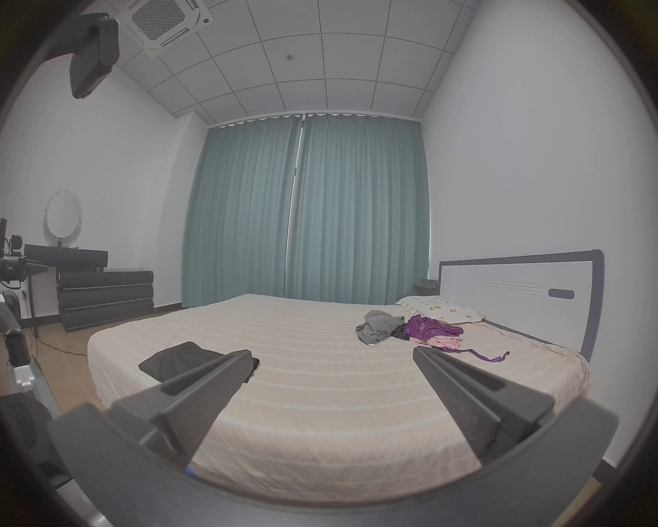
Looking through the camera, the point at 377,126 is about 7 feet away.
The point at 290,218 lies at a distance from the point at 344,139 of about 4 feet.
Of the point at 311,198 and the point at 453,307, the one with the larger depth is the point at 311,198.
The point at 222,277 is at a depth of 7 feet.
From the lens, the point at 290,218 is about 7 feet away.
